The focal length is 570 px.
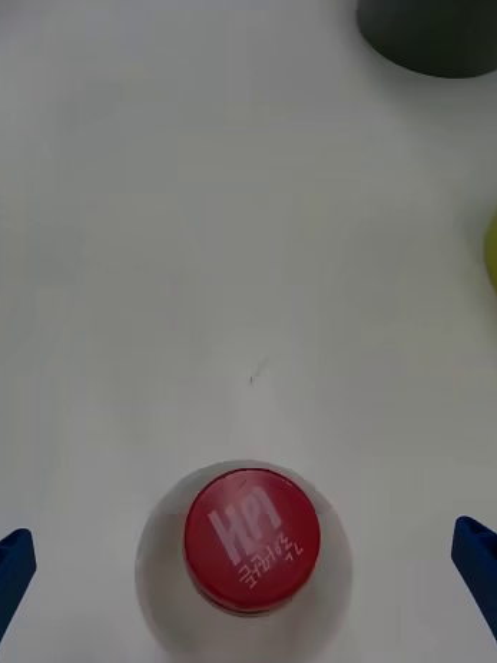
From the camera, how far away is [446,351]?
0.37m

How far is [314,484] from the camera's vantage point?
1.053 feet

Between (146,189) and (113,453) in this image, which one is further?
(146,189)

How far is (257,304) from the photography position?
1.244ft

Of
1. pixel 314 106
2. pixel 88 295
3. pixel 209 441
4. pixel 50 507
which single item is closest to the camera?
pixel 50 507

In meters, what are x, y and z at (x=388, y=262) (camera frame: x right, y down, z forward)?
(0.100, -0.048, 0.407)

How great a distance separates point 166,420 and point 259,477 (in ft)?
0.71

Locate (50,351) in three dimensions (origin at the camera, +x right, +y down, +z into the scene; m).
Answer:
(-0.122, 0.013, 0.345)

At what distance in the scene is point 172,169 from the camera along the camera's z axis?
43.3 cm

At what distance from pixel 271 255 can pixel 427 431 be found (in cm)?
15.9

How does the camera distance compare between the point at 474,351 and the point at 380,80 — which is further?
the point at 380,80

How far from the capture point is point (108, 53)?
19.38 inches

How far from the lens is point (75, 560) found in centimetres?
28.5

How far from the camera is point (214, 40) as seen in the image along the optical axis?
51.6cm

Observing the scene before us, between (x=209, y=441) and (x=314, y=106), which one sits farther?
(x=314, y=106)

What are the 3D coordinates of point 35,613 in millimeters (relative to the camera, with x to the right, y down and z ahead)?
(-108, 142, 269)

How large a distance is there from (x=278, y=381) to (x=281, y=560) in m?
0.24

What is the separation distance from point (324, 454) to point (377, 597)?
84 millimetres

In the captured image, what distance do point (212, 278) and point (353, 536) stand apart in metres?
0.19

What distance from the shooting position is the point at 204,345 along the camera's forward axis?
0.36 m

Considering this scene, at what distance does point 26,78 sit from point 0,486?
33.6 centimetres

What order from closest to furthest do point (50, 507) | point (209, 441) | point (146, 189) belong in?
1. point (50, 507)
2. point (209, 441)
3. point (146, 189)

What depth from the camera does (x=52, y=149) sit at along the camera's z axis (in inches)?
16.93
